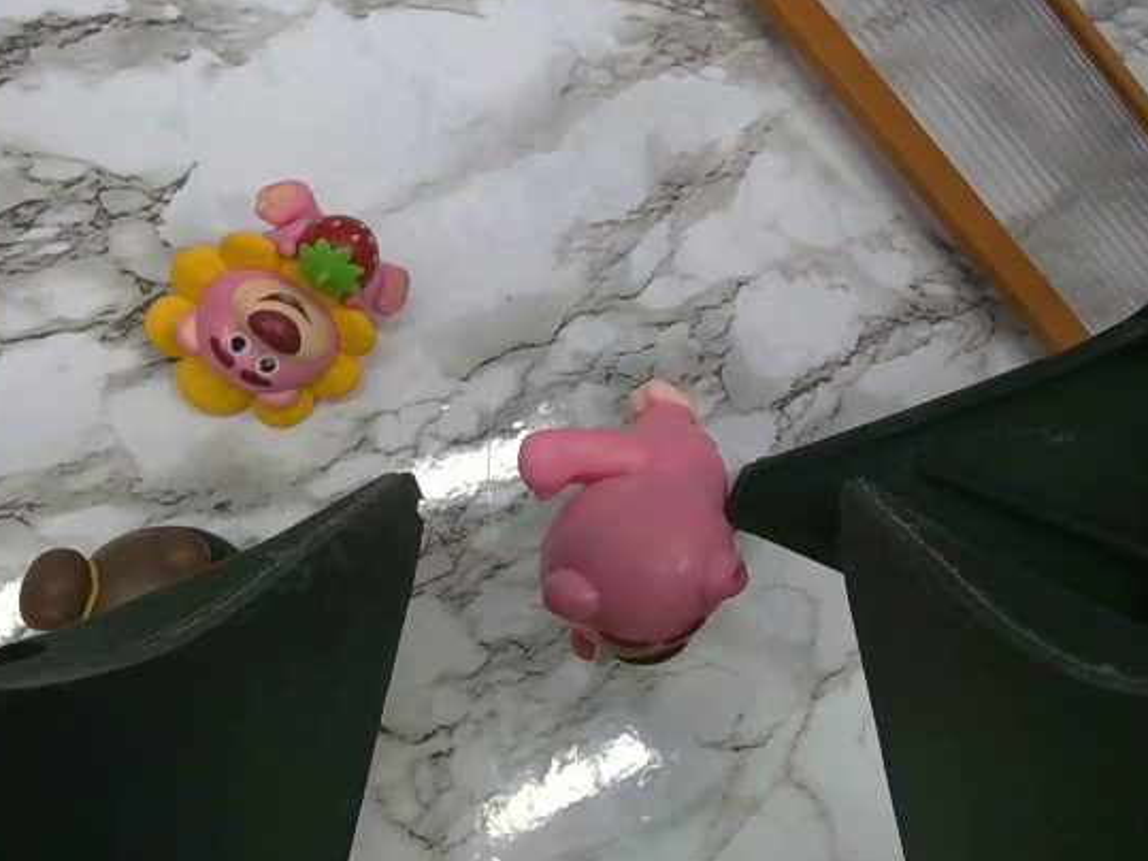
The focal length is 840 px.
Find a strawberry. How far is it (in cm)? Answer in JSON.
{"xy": [339, 250], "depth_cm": 22.6}
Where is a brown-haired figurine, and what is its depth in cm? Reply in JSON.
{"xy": [69, 587], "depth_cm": 17.2}
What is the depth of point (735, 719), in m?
0.293
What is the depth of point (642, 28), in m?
0.343
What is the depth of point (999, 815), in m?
0.081
